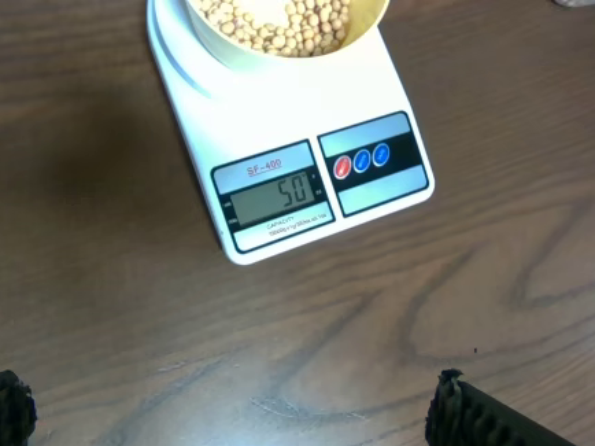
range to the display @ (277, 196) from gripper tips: 19.5 centimeters.
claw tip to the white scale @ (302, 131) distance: 21.9 centimeters.
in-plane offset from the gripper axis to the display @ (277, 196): 2.5 centimeters to the right; 2.1 centimeters down.
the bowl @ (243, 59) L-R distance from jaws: 0.4 centimeters to the right.
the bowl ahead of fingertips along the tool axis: 18.4 centimeters.
